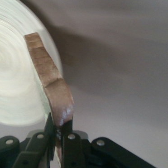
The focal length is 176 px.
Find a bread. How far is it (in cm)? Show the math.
Pixel: (51, 86)
Edges: (41, 81), (61, 74)
Span in the image = √((61 − 41)² + (81 − 74)²) = 21 px
Real span ≈ 1.8 cm
Depth = focal length × real span ÷ span in the image = 176 × 1.8 ÷ 21 = 15.1 cm
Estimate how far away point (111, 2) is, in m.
0.271
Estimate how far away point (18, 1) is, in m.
0.270
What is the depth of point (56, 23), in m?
0.311
